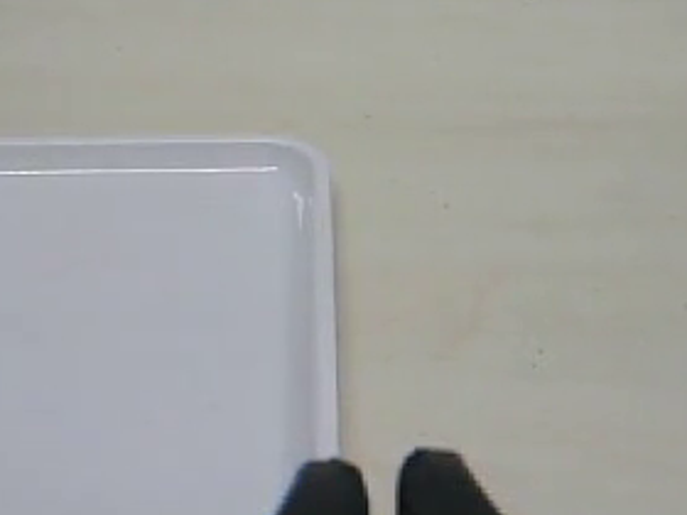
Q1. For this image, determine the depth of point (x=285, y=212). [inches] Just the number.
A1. 20.2

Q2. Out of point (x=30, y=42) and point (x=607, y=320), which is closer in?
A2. point (x=607, y=320)

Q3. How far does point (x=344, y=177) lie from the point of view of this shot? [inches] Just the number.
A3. 21.3

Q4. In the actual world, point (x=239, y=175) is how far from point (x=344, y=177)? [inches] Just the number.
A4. 1.9

